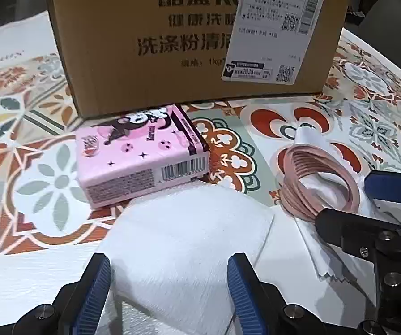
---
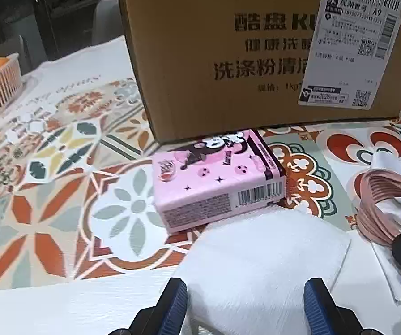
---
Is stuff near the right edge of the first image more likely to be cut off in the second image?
yes
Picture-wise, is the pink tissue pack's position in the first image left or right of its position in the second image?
left
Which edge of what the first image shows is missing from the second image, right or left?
right
